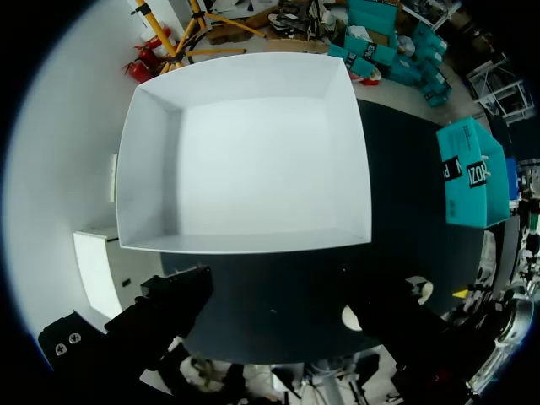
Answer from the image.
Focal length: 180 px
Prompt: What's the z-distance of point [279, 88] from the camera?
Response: Roughly 0.305 metres.

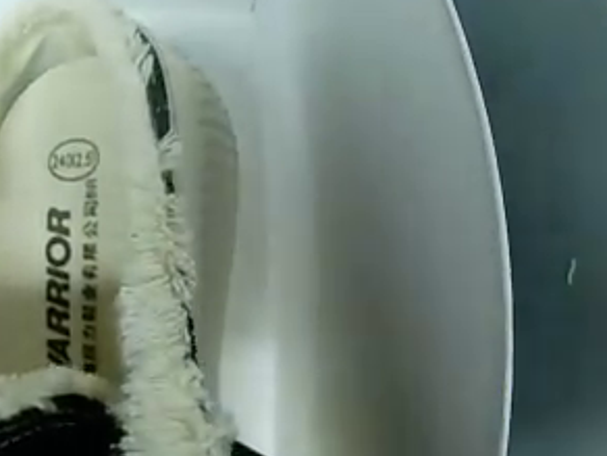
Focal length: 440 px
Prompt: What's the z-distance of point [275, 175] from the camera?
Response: Roughly 0.177 metres.

